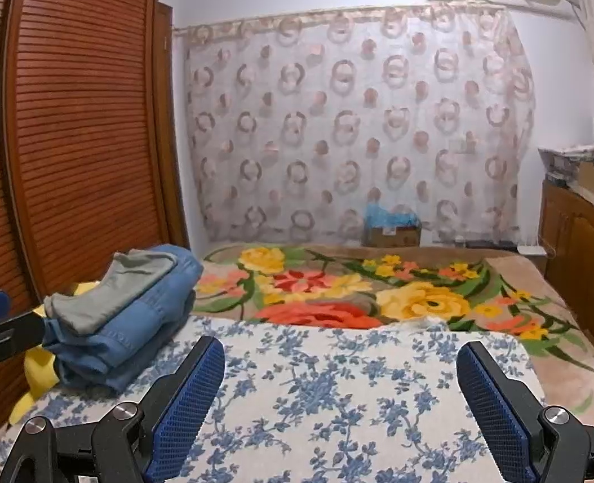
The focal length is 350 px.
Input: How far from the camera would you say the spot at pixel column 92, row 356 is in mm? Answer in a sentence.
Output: Seen from the camera, the spot at pixel column 92, row 356 lies at a depth of 395 mm.
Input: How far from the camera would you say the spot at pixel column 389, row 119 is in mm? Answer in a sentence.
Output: Seen from the camera, the spot at pixel column 389, row 119 lies at a depth of 1956 mm.
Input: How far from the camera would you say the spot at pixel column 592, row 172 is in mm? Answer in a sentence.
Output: Seen from the camera, the spot at pixel column 592, row 172 lies at a depth of 1260 mm.
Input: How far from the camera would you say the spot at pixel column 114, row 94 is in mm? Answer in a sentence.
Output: Seen from the camera, the spot at pixel column 114, row 94 lies at a depth of 1073 mm.
